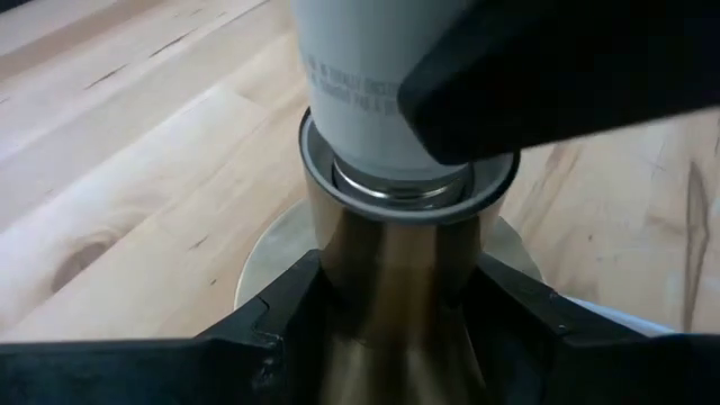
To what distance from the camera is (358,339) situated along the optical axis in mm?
105

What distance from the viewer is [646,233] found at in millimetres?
164

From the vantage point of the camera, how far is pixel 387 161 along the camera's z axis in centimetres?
6.3

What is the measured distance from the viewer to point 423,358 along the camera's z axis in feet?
0.349

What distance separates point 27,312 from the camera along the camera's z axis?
0.144 meters

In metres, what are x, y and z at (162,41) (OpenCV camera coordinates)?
(-0.134, -0.110, 0.242)

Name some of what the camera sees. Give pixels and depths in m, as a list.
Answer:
- brass socket (393, 280): 0.080 m

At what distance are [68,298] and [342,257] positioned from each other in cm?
13.8

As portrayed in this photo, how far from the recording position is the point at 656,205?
6.79 inches

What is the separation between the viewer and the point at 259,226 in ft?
0.546

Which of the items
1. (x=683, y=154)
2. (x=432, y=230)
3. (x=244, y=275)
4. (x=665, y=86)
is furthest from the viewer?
(x=683, y=154)

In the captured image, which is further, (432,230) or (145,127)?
(145,127)

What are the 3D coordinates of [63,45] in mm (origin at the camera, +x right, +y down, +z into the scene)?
(-199, -106, 239)

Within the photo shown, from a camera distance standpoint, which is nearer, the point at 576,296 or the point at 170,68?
the point at 576,296

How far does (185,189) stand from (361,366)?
0.124 meters

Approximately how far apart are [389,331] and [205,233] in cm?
10.7

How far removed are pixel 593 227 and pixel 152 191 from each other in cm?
20.9

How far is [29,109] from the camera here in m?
0.206
